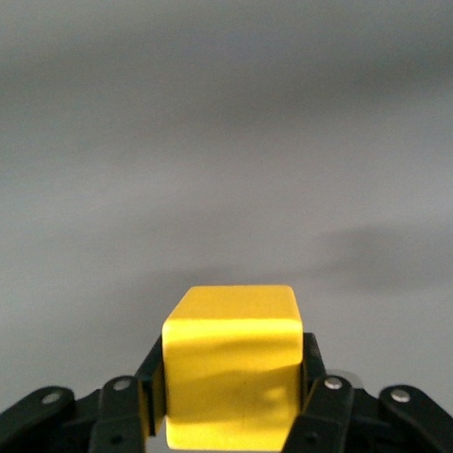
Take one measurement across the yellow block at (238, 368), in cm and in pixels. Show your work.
Physical span ≈ 4.7 cm
Edges: (165, 368), (299, 368)
Span in pixels = 299 - 165 = 134 px
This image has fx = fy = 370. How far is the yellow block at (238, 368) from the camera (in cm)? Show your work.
Depth = focal length · physical span / span in pixels = 370 · 4.7 / 134 = 13.0 cm
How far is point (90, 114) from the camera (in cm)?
27.7
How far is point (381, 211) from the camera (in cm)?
27.9
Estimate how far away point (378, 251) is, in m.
0.29
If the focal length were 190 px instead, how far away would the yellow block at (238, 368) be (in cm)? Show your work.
Depth = focal length · physical span / span in pixels = 190 · 4.7 / 134 = 6.7 cm
